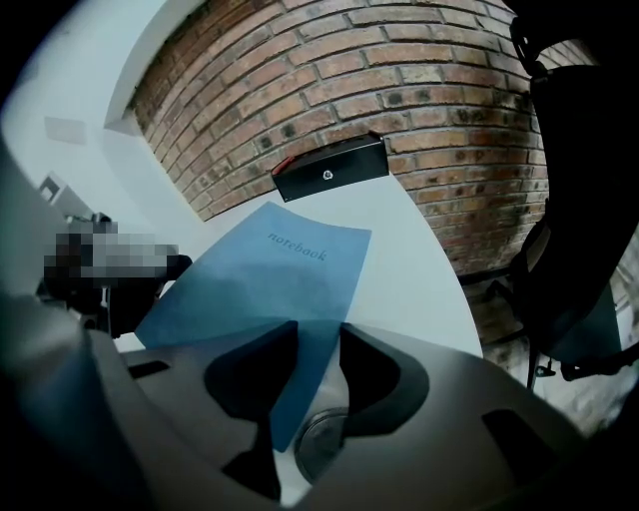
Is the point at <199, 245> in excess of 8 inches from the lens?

yes

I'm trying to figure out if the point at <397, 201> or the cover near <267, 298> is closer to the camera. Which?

the cover near <267, 298>

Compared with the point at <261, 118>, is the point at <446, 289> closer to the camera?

yes

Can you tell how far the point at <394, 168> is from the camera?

14.8 inches

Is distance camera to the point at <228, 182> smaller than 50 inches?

yes

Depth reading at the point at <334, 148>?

12.0 inches

